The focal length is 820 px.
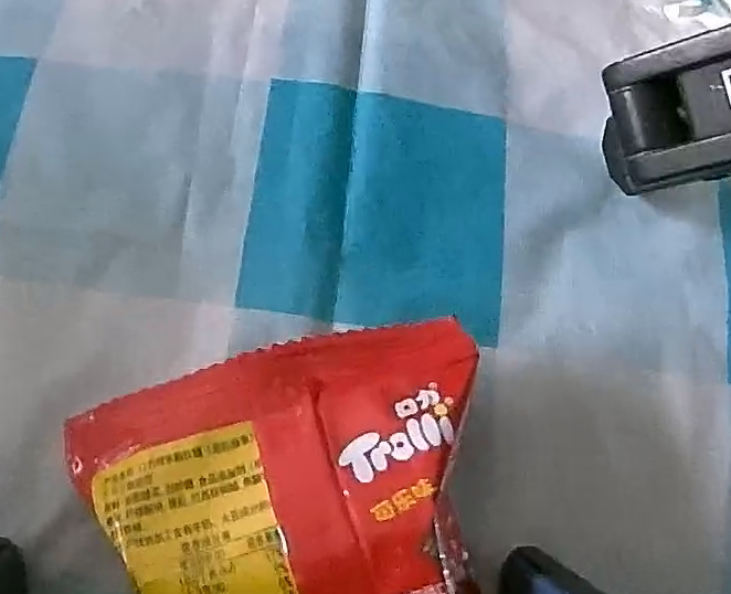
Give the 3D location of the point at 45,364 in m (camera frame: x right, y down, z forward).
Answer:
(-0.063, 0.013, 0.155)

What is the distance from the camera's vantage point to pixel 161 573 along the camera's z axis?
129 mm

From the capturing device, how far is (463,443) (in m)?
0.160

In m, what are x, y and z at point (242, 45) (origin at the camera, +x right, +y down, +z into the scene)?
(-0.028, -0.059, 0.186)

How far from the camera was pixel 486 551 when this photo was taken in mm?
153

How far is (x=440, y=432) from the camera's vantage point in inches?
5.45

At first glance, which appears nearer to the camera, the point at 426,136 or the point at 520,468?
the point at 520,468

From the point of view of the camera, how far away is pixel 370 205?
175 mm

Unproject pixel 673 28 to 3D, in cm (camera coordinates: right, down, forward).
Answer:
(8.5, -7.4, 20.8)

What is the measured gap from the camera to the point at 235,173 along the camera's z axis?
174 millimetres

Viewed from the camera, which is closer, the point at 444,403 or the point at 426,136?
the point at 444,403

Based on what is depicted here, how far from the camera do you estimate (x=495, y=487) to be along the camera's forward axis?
0.519 ft

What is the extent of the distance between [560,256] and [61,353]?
0.350 feet

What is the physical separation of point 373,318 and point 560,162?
5.9cm

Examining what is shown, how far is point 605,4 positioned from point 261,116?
10.0cm

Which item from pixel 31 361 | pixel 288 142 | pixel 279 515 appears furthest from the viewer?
pixel 288 142

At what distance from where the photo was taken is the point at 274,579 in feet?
0.426

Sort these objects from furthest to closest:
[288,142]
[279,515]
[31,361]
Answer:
[288,142] → [31,361] → [279,515]

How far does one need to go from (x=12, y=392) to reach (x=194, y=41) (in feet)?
0.298

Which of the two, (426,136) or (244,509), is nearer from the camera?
(244,509)

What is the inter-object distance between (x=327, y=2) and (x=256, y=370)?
4.00 inches

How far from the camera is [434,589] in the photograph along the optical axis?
0.434 ft

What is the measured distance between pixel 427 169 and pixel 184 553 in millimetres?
97
